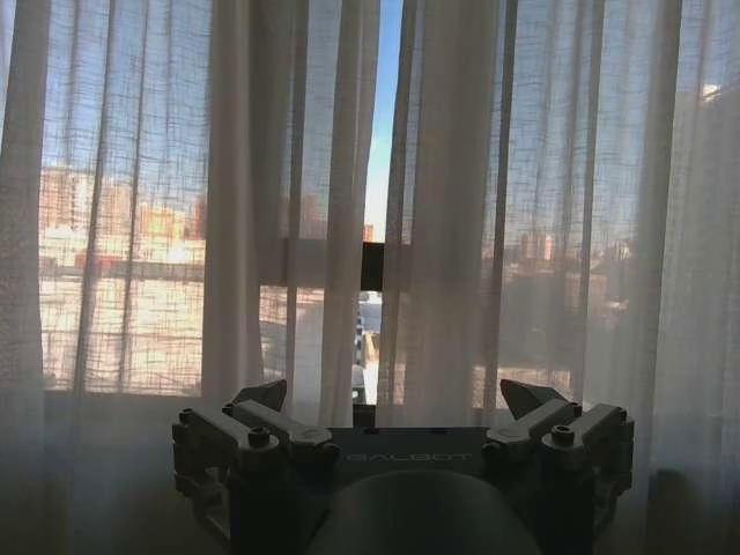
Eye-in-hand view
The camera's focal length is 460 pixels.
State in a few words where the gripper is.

Indoors, facing a curtained window

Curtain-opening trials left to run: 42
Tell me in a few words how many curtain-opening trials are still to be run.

42 trials

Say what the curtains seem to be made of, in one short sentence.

They seem to be made of a thin, sheer woven fabric.

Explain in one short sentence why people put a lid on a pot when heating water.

A lid traps heat and steam, so the water boils faster.

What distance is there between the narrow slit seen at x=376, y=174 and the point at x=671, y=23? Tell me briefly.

Just about 106 cm.

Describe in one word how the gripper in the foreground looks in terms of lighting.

Dark

